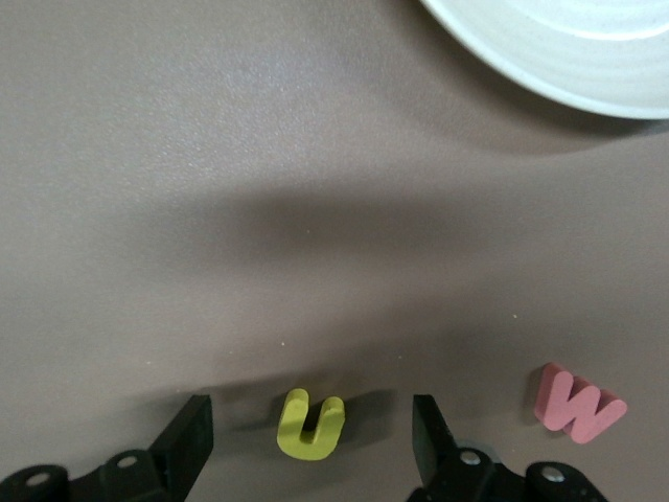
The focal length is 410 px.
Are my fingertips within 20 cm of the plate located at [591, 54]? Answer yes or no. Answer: yes
